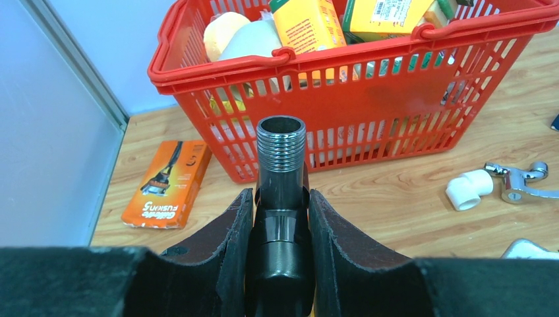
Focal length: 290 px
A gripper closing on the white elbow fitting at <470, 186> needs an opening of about 4.6 cm.
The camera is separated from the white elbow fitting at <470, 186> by 39.5 cm.
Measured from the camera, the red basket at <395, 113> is 38.5 cm away.
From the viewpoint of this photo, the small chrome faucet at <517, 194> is 39.1 cm away.
